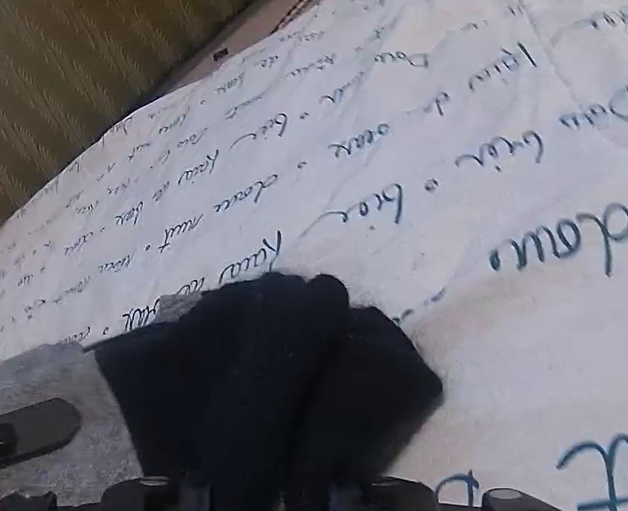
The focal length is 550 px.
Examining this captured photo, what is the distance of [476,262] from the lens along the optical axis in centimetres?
16.8

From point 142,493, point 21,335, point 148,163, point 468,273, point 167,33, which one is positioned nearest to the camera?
point 142,493

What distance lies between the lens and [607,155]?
0.529 feet

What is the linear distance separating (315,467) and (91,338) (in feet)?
0.76

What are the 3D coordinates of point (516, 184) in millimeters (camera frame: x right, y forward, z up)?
(69, 180, 25)

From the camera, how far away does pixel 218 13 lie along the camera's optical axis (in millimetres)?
992

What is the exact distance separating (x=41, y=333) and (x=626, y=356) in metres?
0.38

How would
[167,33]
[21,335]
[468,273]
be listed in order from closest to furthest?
[468,273] → [21,335] → [167,33]

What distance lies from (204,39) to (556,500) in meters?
1.03

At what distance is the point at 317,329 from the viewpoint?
0.15 m

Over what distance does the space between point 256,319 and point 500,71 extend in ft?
0.54

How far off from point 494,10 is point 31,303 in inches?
16.40

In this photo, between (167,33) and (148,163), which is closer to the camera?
(148,163)

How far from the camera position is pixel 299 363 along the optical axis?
14.2 centimetres

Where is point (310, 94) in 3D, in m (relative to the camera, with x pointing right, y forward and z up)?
(-0.001, 0.348, 0.103)

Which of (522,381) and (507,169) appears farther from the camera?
(507,169)

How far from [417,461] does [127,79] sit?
0.96 meters

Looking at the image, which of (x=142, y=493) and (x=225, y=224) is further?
(x=225, y=224)

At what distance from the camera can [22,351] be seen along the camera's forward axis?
37.8 centimetres

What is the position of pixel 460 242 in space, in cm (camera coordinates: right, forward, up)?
(4.8, 17.8, 0.5)

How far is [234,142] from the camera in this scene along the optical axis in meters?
0.37

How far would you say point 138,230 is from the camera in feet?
1.23

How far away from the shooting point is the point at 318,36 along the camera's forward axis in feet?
1.40
